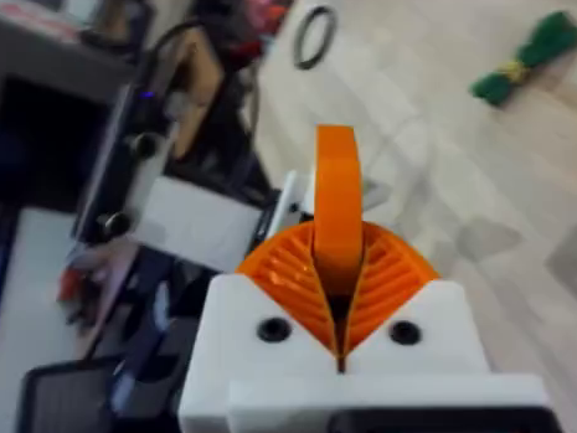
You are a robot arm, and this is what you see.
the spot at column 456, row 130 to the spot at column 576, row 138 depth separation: 0.11 m
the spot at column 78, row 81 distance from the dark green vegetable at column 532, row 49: 3.20 m
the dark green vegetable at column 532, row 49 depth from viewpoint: 0.38 m
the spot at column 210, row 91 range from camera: 1.34 m
